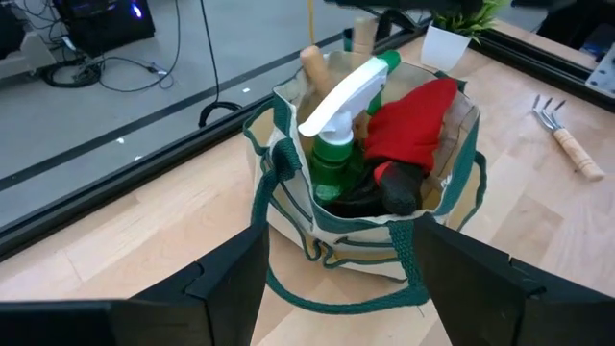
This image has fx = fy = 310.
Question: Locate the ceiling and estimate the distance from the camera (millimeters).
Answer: The camera can't see the ceiling from here.

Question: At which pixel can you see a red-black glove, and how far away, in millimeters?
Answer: <413, 135>, 231 mm

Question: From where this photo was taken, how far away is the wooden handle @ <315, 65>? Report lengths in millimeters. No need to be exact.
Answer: approximately 242 mm

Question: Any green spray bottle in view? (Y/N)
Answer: Y

